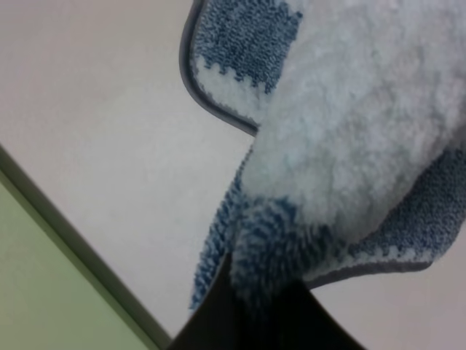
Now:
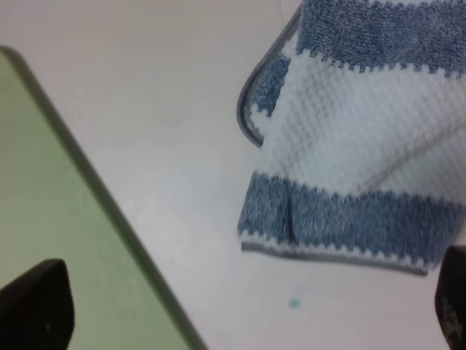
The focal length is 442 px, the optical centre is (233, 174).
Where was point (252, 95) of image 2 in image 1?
[195, 44]
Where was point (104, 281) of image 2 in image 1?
[64, 300]
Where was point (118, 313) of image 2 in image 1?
[88, 334]
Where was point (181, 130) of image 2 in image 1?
[113, 105]
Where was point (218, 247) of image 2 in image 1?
[187, 251]
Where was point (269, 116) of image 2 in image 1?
[223, 73]
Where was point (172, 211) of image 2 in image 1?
[124, 212]
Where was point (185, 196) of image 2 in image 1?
[135, 192]
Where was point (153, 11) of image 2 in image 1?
out of view
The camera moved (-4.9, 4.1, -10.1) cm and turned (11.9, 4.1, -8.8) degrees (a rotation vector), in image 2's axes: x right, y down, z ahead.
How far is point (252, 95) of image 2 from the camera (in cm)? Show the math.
Same point in image 1: (195, 44)
Lens distortion: small
With the camera's turn undone = (195, 44) rotated by (-11.9, -4.1, 8.8) degrees = (178, 132)
Parallax in x = 178 - 252 = -74 px
Pixels from centre = 178 - 233 = -55 px
Depth = (focal length * move right - pixels from centre * move ahead) / parallax = (442 * (-4.9) - (-55) * (-10.1)) / (-74) = (-2165.8 - 555.5) / (-74) = -2721.3 / (-74) = 36.8 cm
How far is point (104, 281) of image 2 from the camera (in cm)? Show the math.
Same point in image 1: (64, 300)
Lens distortion: small
With the camera's turn undone = (64, 300) rotated by (-11.9, -4.1, 8.8) degrees = (-16, 379)
Parallax in x = -16 - 104 = -120 px
Pixels from centre = -16 - 233 = -249 px
Depth = (focal length * move right - pixels from centre * move ahead) / parallax = (442 * (-4.9) - (-249) * (-10.1)) / (-120) = (-2165.8 - 2514.9) / (-120) = -4680.7 / (-120) = 39.0 cm
